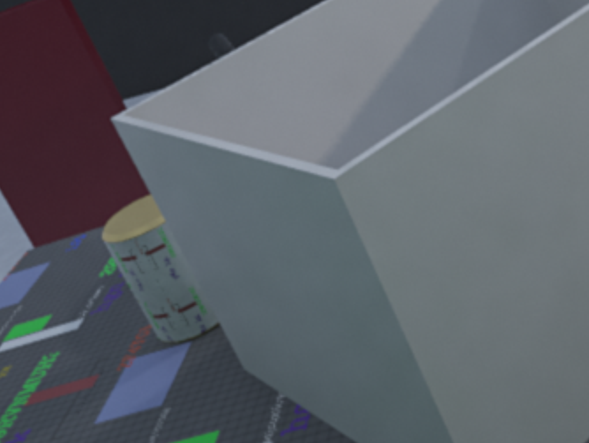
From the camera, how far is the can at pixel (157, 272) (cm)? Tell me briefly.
Roughly 85.0 centimeters from the viewpoint.
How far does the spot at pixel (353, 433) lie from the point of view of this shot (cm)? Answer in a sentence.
I'd estimate 65.7 centimeters.
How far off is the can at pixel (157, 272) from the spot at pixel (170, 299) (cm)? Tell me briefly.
Roughly 2.6 centimeters in a straight line.
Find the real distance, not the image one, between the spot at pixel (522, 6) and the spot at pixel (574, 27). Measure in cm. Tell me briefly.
Approximately 36.7 centimeters.
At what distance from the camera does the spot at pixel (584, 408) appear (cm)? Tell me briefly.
Maybe 56.4 centimeters.
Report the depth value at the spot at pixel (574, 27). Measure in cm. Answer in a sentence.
The depth is 51.3 centimeters.
